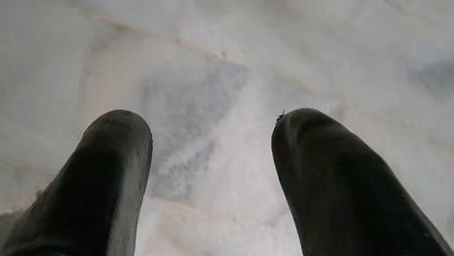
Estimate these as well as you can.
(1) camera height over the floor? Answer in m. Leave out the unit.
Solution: 0.647
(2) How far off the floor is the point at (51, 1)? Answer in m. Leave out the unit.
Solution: 0.000
